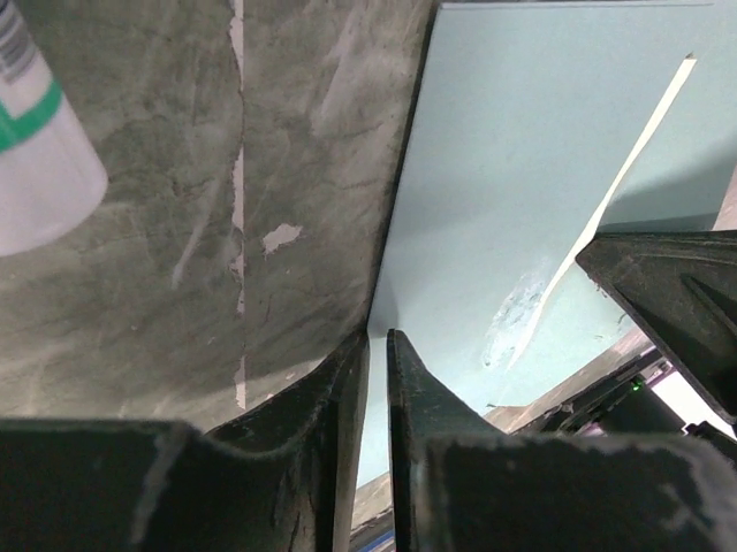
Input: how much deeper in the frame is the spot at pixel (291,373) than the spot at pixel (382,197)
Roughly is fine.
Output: 3 centimetres, approximately.
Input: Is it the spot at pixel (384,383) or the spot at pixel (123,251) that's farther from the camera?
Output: Looks like the spot at pixel (384,383).
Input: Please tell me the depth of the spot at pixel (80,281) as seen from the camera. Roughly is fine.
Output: 9 centimetres, roughly.
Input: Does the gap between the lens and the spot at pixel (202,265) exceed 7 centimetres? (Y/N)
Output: Y
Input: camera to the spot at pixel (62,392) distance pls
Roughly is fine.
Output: Estimated at 10 centimetres.
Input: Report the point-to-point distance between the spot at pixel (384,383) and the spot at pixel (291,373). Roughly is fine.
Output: My estimate is 4 centimetres.
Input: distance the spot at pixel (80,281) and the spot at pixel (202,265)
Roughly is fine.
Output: They're about 2 centimetres apart.
